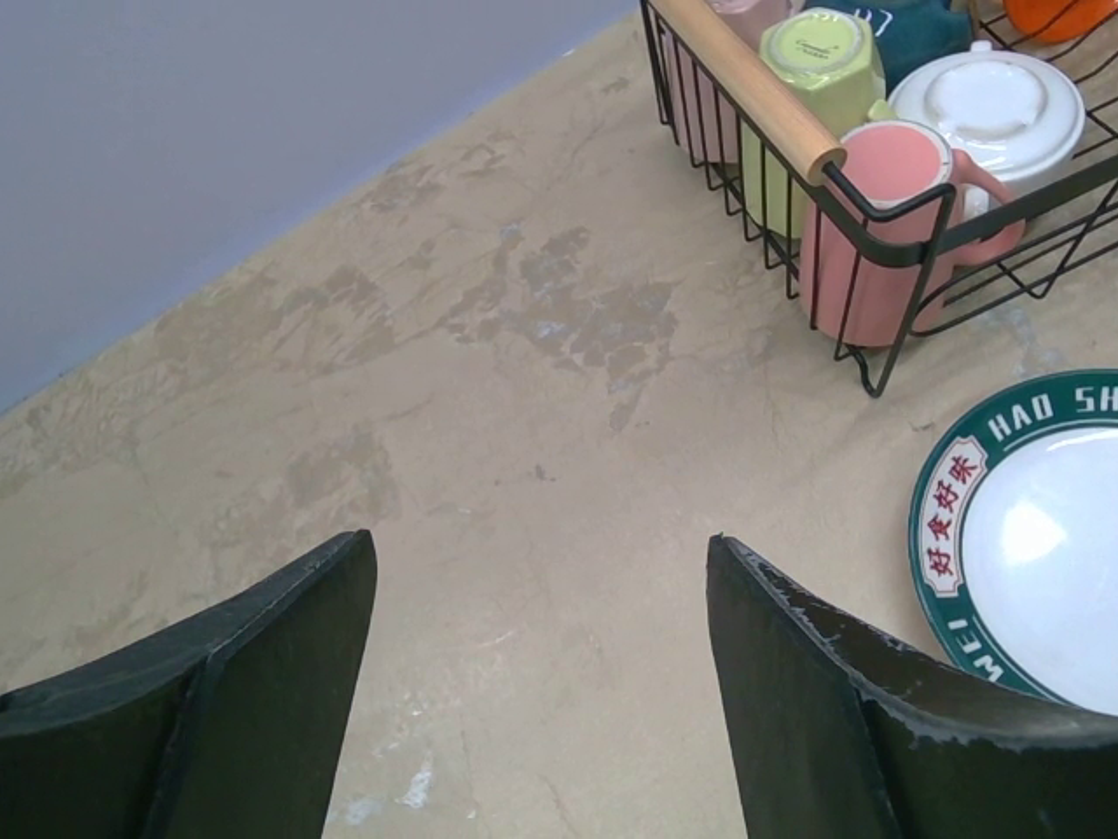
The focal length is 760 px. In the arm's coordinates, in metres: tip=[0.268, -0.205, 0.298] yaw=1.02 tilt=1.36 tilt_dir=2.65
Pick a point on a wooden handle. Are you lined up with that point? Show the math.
Wooden handle: at (809, 147)
Going straight down, the gripper lands at: (702, 733)
Offset right in the image ≈ 0.078 m
Offset up in the image ≈ 0.184 m
Image right, in the arm's axes = (cos(yaw), sin(yaw)) = (cos(1.02), sin(1.02)) = (0.523, 0.852)
Image up, in the arm's axes = (-sin(yaw), cos(yaw)) = (-0.852, 0.523)
Move = offset right × image right + offset up × image up = 0.078 × (0.523, 0.852) + 0.184 × (-0.852, 0.523) = (-0.116, 0.163) m
Goal = tip + move = (0.268, -0.205) + (-0.116, 0.163) = (0.152, -0.042) m
Distance to move = √((-0.116)² + 0.163²) = 0.200 m
Lined up (within 0.02 m)? 0.200 ≥ 0.02, so no
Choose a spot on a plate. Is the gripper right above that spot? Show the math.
Plate: at (1108, 506)
Going straight down, the gripper lands at: (702, 733)
Offset right in the image ≈ 0.216 m
Offset up in the image ≈ 0.101 m
Image right, in the arm's axes = (cos(yaw), sin(yaw)) = (cos(1.02), sin(1.02)) = (0.523, 0.852)
Image up, in the arm's axes = (-sin(yaw), cos(yaw)) = (-0.852, 0.523)
Move = offset right × image right + offset up × image up = 0.216 × (0.523, 0.852) + 0.101 × (-0.852, 0.523) = (0.027, 0.237) m
Goal = tip + move = (0.268, -0.205) + (0.027, 0.237) = (0.295, 0.032) m
Distance to move = √(0.027² + 0.237²) = 0.239 m
Lined up (within 0.02 m)? 0.239 ≥ 0.02, so no
